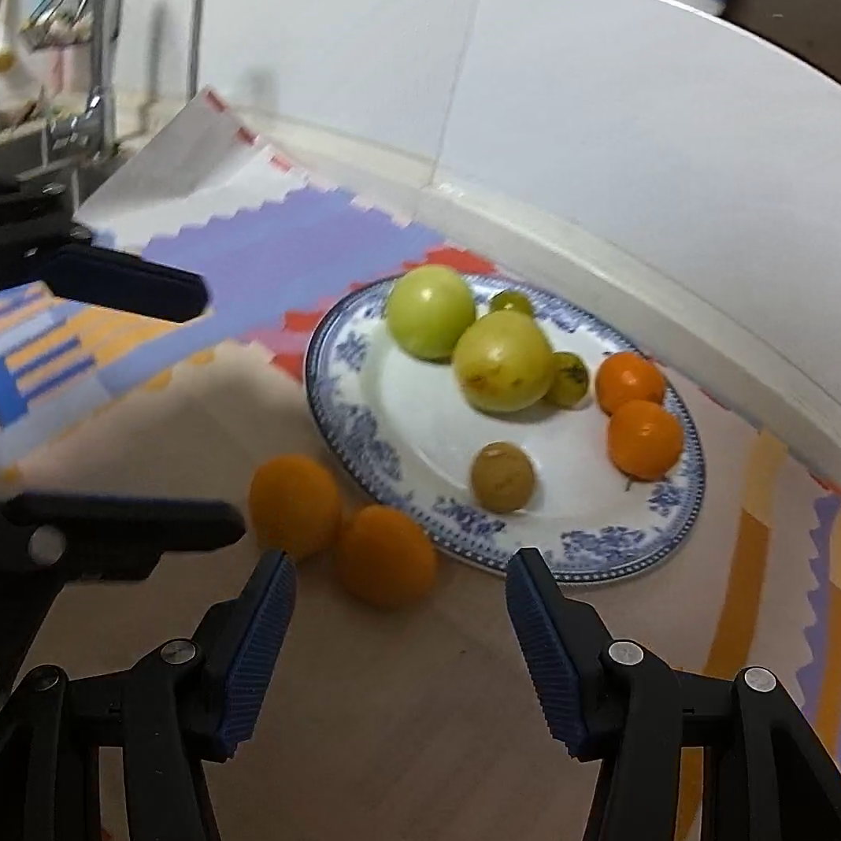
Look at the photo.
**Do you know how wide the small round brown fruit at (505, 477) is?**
roughly 26 mm

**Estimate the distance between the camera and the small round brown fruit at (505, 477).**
roughly 187 mm

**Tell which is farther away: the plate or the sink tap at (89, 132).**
the sink tap

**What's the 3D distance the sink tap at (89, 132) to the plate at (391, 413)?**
roughly 619 mm

